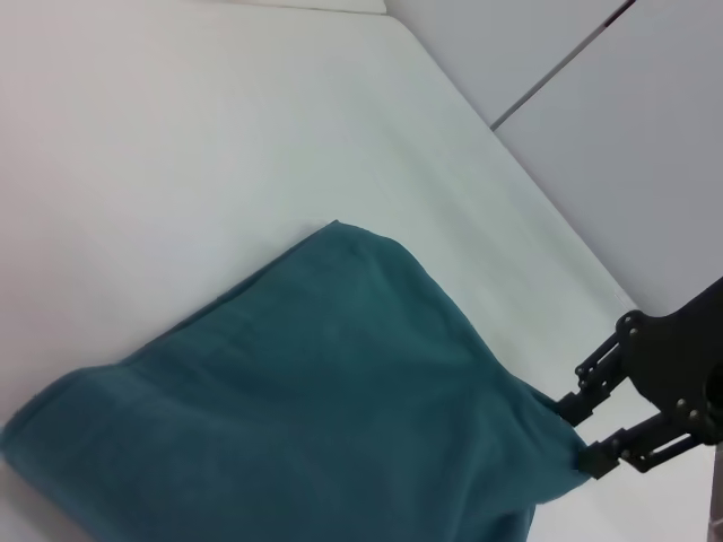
[request] Compute the depth of pixel (393, 326) in camera coordinates. Answer in m. Answer in JSON.
[reply] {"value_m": 0.424}
[request] Estimate how far from the lens the shirt at pixel (306, 408) is. Answer in m. Answer in JSON.
[reply] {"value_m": 0.342}
[request] Pixel (77, 297) or pixel (165, 140), which one's closer? Answer in JSON.
[reply] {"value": "pixel (77, 297)"}
[request] Looking at this photo, is pixel (138, 191) farther from the camera than pixel (242, 190)? Answer in JSON.
[reply] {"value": false}
[request] For this image, determine the depth of pixel (602, 456). Answer in m. Answer in JSON.
[reply] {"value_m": 0.409}
